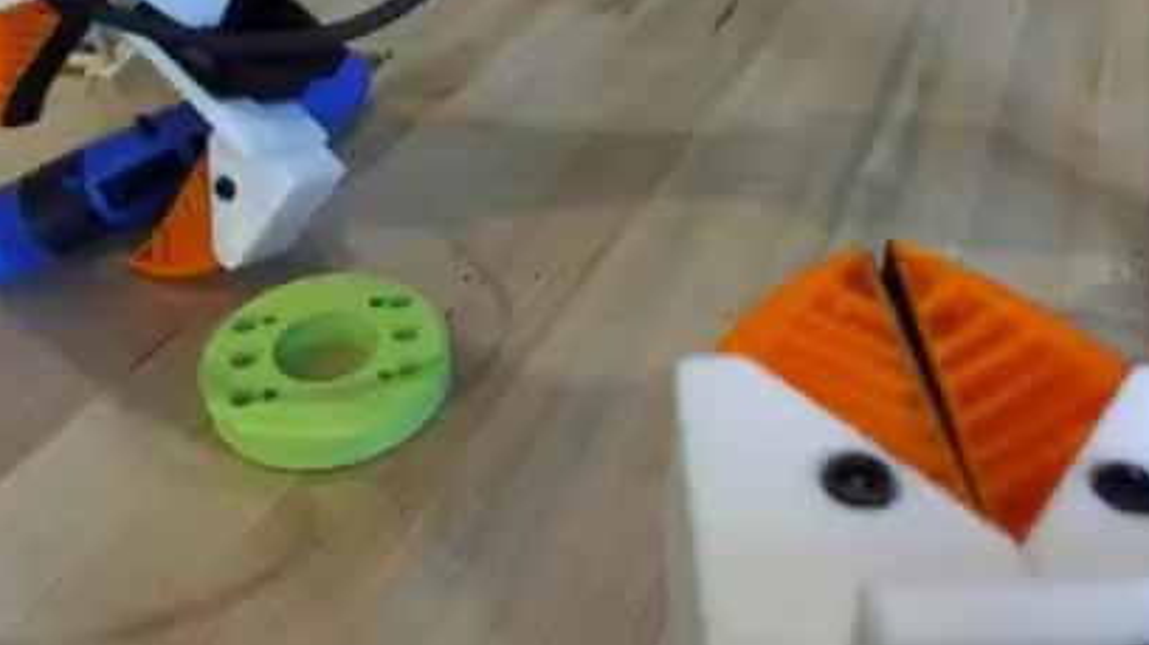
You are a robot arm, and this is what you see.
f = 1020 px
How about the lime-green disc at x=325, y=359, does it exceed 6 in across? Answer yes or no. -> No
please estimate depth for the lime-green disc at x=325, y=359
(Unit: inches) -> 15.8 in
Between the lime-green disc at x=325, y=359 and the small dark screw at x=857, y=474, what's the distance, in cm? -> 32.1 cm
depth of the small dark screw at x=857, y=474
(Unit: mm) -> 117 mm
